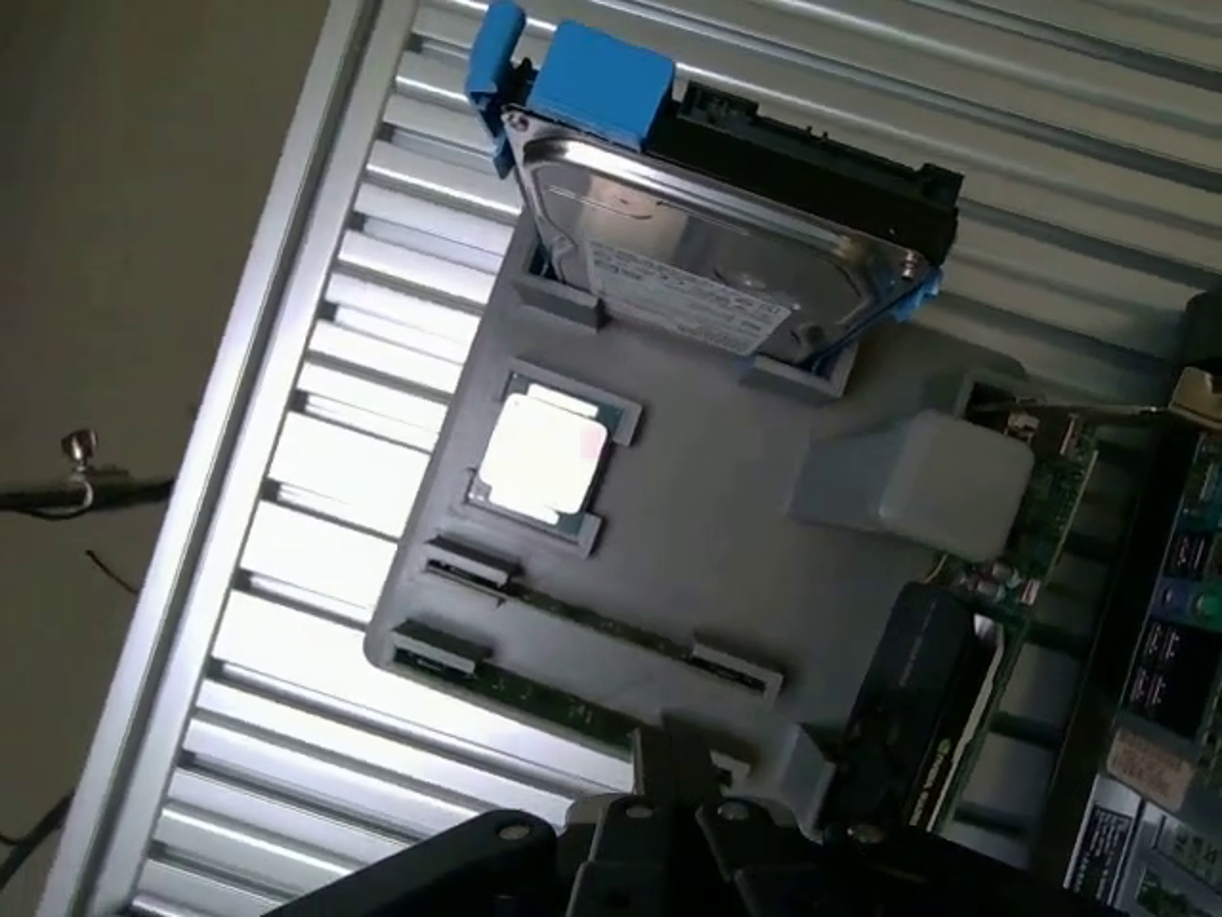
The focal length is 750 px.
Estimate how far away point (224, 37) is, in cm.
123.0
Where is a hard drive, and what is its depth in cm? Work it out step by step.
Pixel: (722, 228)
Opposite edges: (489, 127), (920, 300)
Apparent size = sqrt((920 - 489)^2 + (300 - 127)^2) = 464 px
Real size: about 11.0 cm
Depth = focal length * real size / apparent size = 750 * 11.0 / 464 = 17.8 cm
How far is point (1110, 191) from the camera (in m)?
0.31
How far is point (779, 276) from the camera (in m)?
0.18
